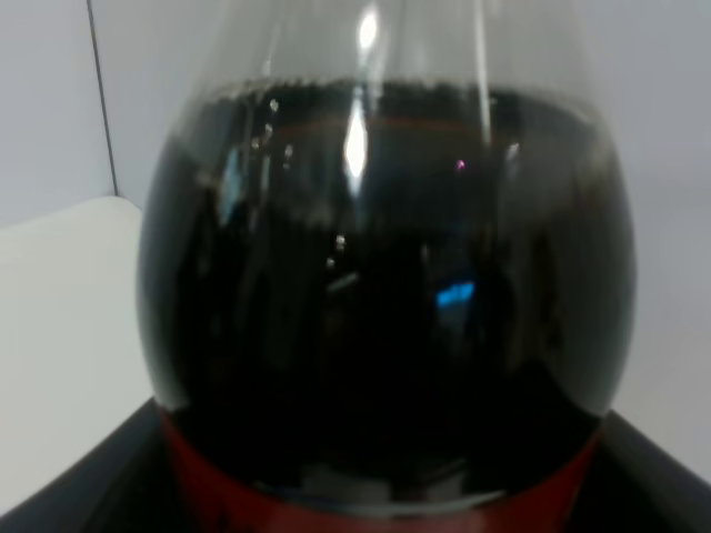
Operator: Looking at this photo, what's the depth of pixel (x=100, y=368)?
1: 5 inches 2: 10 inches 3: 45 inches 4: 21 inches
Robot: 4
Operator: Could you estimate how far pixel (x=96, y=334) is from the camera?
1: 22 inches 2: 10 inches
Robot: 1
Operator: Pixel (x=103, y=215) vs pixel (x=52, y=402): is the first one nearer the camera?
1: Yes 2: No
Robot: 2
Operator: Taking depth into account, what's the distance between pixel (x=44, y=344) and pixel (x=103, y=215)?
1: 8 inches 2: 4 inches 3: 2 inches 4: 1 inch
Robot: 1
Operator: What's the range from the camera to pixel (x=119, y=506)?
1: 1 inch 2: 4 inches 3: 6 inches 4: 2 inches
Robot: 2
Operator: What's the length of the vector from pixel (x=16, y=381) to pixel (x=100, y=368)?
1: 5 inches 2: 2 inches
Robot: 2
Operator: What depth does the camera see pixel (x=16, y=381) at?
1: 64 inches 2: 20 inches 3: 11 inches 4: 36 inches
Robot: 2
